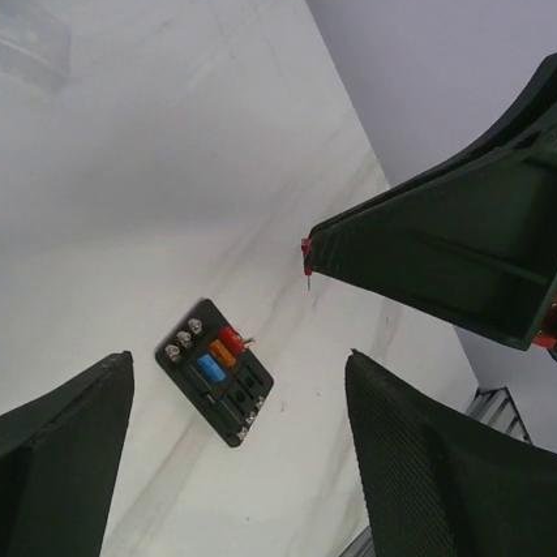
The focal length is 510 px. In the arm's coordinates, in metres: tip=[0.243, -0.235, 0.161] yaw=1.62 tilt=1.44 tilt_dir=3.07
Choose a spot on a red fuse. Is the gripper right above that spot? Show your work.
Red fuse: at (228, 335)
Where the gripper would land: (4, 447)
Gap right in the image: about 0.119 m
Gap up in the image: about 0.088 m
Image right, in the arm's axes = (cos(yaw), sin(yaw)) = (cos(1.62), sin(1.62)) = (-0.049, 0.999)
Image up, in the arm's axes = (-sin(yaw), cos(yaw)) = (-0.999, -0.049)
Move = gap right * image right + gap up * image up = 0.119 * (-0.049, 0.999) + 0.088 * (-0.999, -0.049) = (-0.094, 0.115) m
New position = tip + move = (0.243, -0.235) + (-0.094, 0.115) = (0.149, -0.120) m
Distance to move = sqrt((-0.094)^2 + 0.115^2) = 0.149 m
Lined up (within 0.02 m)? 0.149 >= 0.02, so no
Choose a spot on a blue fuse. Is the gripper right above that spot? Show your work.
Blue fuse: at (208, 367)
Where the gripper would land: (4, 447)
Gap right in the image: about 0.103 m
Gap up in the image: about 0.062 m
Image right, in the arm's axes = (cos(yaw), sin(yaw)) = (cos(1.62), sin(1.62)) = (-0.049, 0.999)
Image up, in the arm's axes = (-sin(yaw), cos(yaw)) = (-0.999, -0.049)
Move = gap right * image right + gap up * image up = 0.103 * (-0.049, 0.999) + 0.062 * (-0.999, -0.049) = (-0.067, 0.100) m
New position = tip + move = (0.243, -0.235) + (-0.067, 0.100) = (0.176, -0.135) m
Distance to move = sqrt((-0.067)^2 + 0.100^2) = 0.120 m
Lined up (within 0.02 m)? 0.120 >= 0.02, so no
